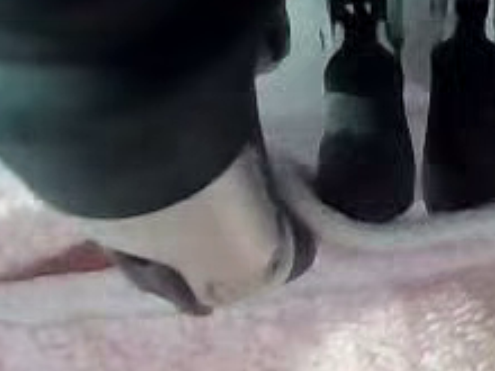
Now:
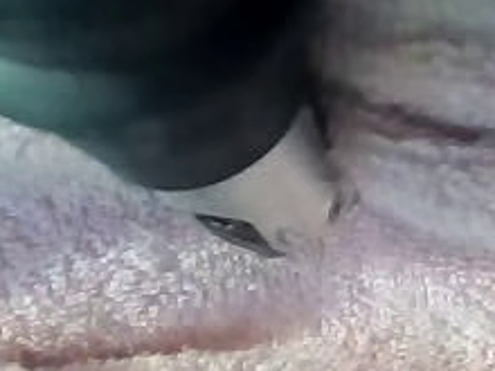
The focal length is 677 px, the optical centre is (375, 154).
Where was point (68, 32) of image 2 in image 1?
on the gripper
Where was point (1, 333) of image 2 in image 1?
out of view
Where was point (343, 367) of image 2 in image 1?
out of view
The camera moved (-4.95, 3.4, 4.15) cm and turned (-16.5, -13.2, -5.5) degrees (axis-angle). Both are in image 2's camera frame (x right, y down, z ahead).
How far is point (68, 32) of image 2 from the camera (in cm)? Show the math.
Same point in image 1: it moves with the camera, so can't triangulate
Depth ≈ 6.1 cm
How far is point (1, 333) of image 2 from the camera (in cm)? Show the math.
Same point in image 1: out of view, so can't triangulate
Depth ≈ 9.2 cm
